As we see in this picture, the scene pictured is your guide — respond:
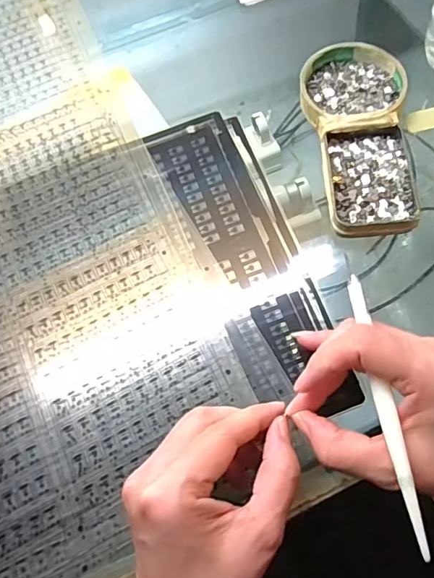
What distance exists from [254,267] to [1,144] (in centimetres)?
24.3

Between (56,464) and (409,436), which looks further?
(56,464)

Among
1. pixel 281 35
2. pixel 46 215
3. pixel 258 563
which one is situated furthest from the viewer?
pixel 281 35

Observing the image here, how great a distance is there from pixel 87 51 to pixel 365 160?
279 mm

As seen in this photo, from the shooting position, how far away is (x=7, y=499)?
30.9cm

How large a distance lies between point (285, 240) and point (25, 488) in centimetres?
22.5

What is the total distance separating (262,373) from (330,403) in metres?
0.046

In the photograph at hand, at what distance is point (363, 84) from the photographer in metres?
0.391

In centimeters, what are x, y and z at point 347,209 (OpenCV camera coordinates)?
(9.6, -5.7, 34.5)

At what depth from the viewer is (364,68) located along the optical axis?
15.69 inches

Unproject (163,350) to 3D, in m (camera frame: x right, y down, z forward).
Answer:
(-0.033, 0.039, 0.328)

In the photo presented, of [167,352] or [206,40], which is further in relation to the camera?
[206,40]

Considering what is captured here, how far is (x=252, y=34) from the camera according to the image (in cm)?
66.7

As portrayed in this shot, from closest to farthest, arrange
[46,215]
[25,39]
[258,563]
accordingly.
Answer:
[258,563], [46,215], [25,39]

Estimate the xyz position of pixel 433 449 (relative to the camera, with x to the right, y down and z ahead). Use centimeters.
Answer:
(10.6, 7.8, 23.2)

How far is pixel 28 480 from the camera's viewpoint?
0.312 metres

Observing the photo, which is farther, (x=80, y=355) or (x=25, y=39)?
(x=25, y=39)

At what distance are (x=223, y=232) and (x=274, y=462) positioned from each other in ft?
0.560

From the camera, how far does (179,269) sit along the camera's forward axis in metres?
0.352

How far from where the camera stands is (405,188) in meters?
0.342

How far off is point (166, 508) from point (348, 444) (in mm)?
92

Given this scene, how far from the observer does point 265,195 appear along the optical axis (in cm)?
36.7

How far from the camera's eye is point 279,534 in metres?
0.238
